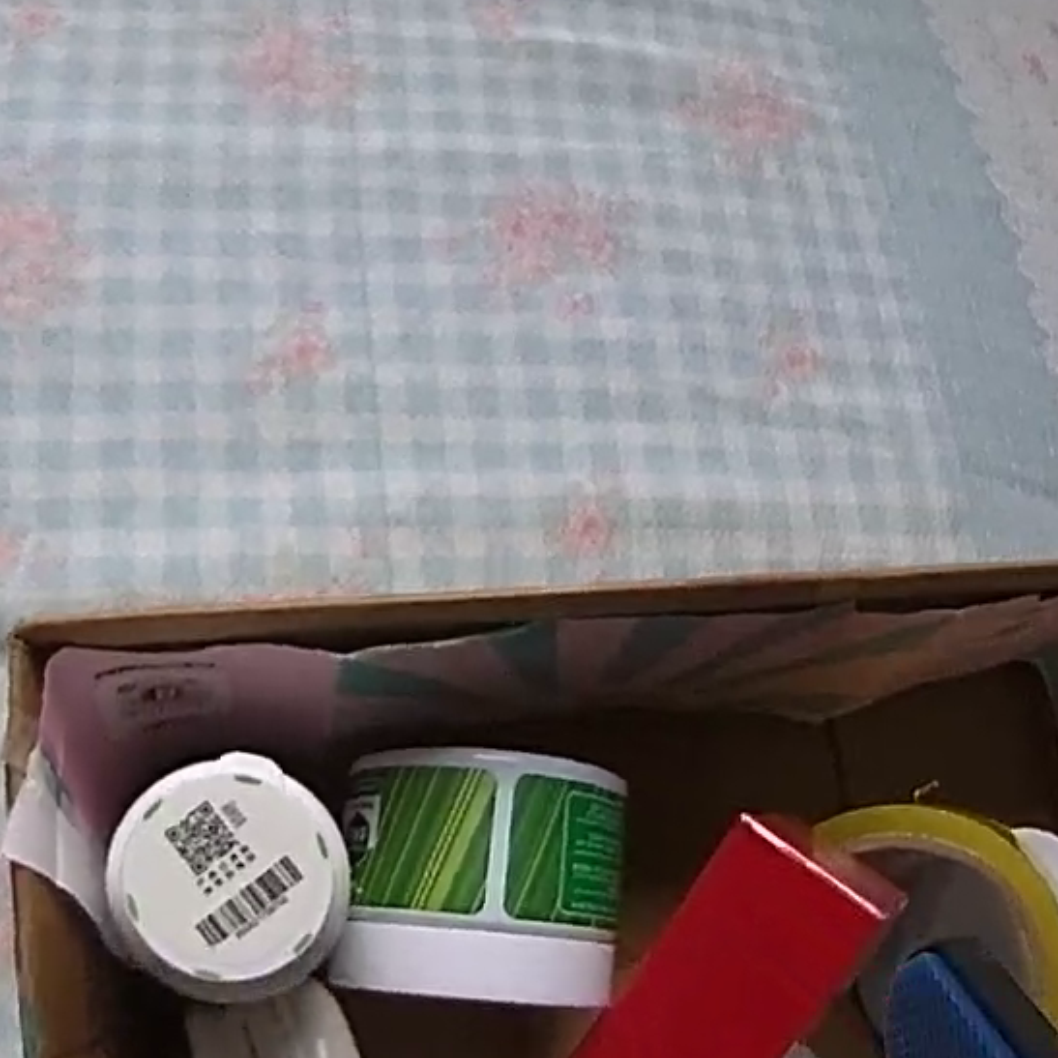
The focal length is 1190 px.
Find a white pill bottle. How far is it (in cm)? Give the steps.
Position in the image: (229, 879)
Edges: (124, 812), (333, 948)
Apparent size = √((333 − 124)² + (948 − 812)²) = 249 px
True size ≈ 4.4 cm
Distance from the camera = focal length × true size / apparent size = 1190 × 4.4 / 249 = 21.0 cm
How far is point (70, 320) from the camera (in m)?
0.341
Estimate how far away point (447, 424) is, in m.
0.351
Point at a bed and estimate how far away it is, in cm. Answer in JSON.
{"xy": [200, 231], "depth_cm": 35.6}
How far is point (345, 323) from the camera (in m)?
0.355
